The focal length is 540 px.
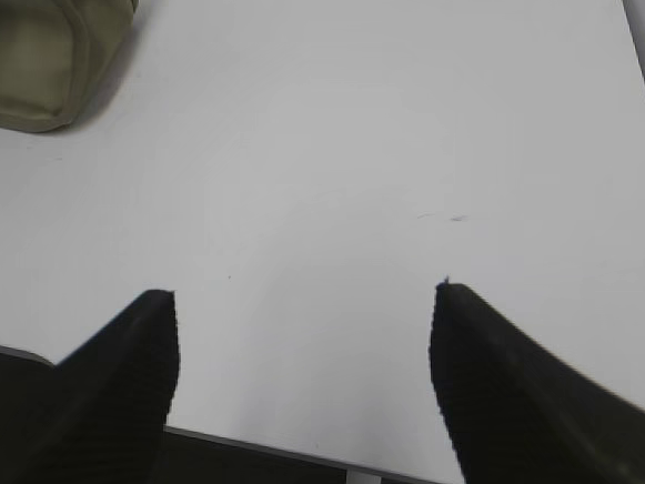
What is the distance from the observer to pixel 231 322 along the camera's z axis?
13.86 inches

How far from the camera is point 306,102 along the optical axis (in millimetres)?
461

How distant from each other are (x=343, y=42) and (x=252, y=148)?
15.6cm

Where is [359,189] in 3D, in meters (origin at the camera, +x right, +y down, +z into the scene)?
(0.028, -0.041, 0.418)

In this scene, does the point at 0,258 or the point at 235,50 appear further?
the point at 235,50

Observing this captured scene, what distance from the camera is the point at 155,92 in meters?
0.450

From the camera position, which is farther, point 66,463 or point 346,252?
point 346,252

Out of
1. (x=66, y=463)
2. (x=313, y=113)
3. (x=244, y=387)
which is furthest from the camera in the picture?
(x=313, y=113)

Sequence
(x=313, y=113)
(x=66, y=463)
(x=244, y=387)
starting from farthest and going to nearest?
(x=313, y=113) > (x=244, y=387) > (x=66, y=463)

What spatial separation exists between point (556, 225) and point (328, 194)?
0.574 ft

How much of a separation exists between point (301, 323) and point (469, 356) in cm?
26.1

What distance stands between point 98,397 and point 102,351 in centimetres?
1.3

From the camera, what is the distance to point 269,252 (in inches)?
15.02

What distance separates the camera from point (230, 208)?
1.304 ft

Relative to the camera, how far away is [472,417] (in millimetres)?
101

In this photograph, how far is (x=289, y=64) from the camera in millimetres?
483

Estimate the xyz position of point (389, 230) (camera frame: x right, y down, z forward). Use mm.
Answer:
(49, -9, 401)

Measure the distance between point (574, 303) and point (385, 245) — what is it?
0.441 feet

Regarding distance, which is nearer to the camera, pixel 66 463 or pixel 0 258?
pixel 66 463

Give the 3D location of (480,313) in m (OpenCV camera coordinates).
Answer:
(0.030, 0.013, 0.104)

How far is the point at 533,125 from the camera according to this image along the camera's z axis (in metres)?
0.473

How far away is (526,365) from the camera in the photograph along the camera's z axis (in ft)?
0.285

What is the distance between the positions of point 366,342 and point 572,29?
16.08 inches
